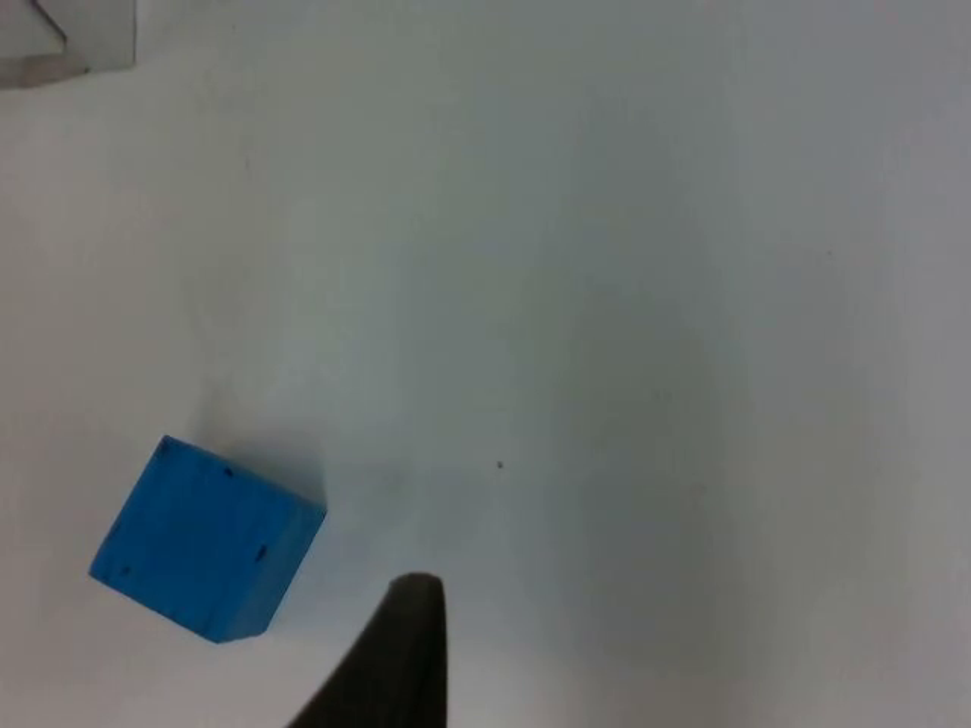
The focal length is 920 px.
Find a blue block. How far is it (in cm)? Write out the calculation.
Pixel: (207, 542)
Endpoints: (127, 501), (287, 585)
Apparent size = √((287 − 127)² + (585 − 501)²) = 181 px
Actual size ≈ 6.2 cm
Distance = focal length × actual size ÷ apparent size = 920 × 6.2 ÷ 181 = 31.5 cm
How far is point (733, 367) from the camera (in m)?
0.34
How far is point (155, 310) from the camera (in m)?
0.36
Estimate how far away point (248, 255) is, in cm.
36.7
